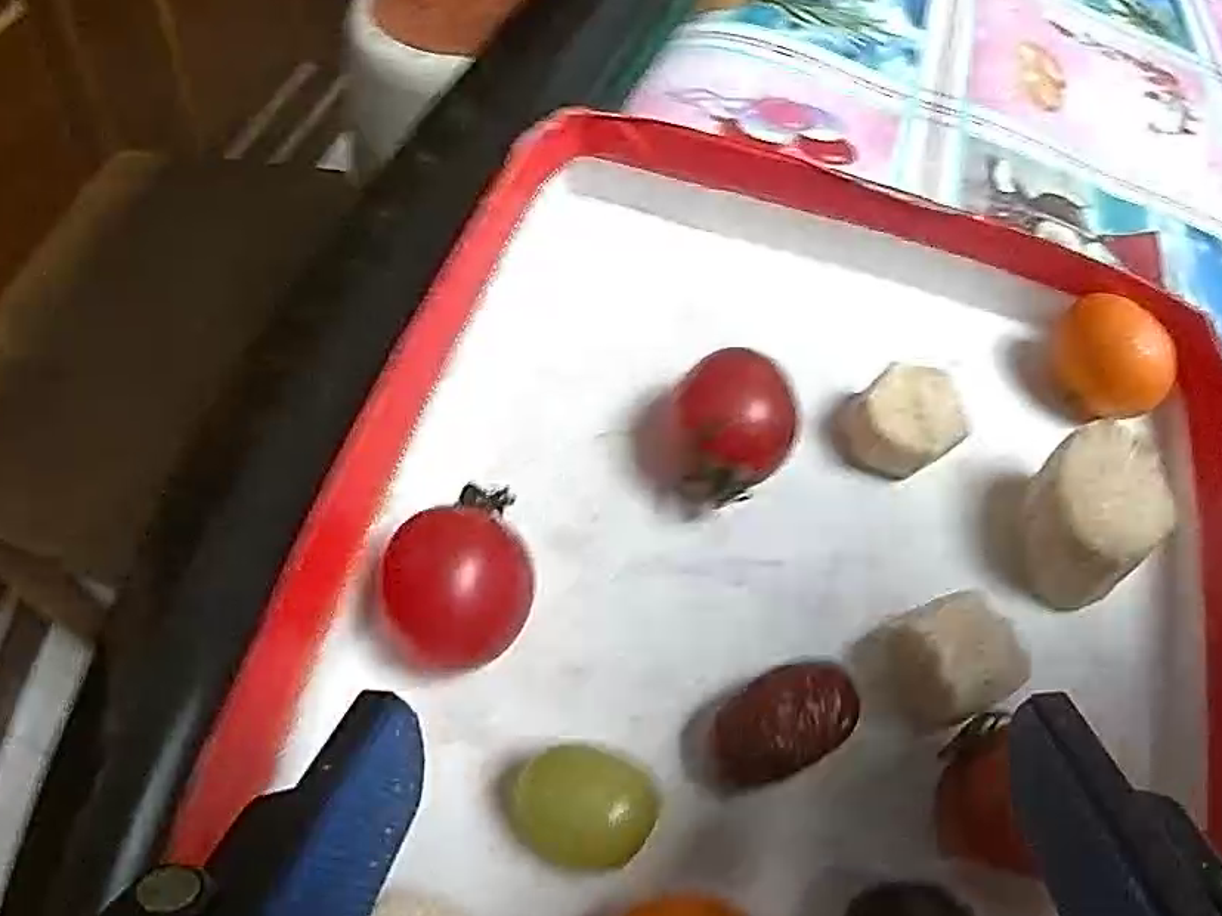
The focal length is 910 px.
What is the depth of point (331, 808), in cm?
8.6
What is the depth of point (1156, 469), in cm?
19.8
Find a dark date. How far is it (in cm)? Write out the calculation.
Position in the image: (788, 724)
Endpoints: (751, 678), (804, 770)
Size in the image = √((804 - 751)² + (770 - 678)²) = 106 px
Physical size ≈ 2.1 cm
Distance = focal length · physical size / size in the image = 910 · 2.1 / 106 = 18.0 cm
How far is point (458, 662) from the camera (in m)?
0.161
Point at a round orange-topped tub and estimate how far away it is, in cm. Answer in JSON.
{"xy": [445, 8], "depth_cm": 68.1}
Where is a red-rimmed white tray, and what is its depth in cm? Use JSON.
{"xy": [869, 204], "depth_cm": 23.7}
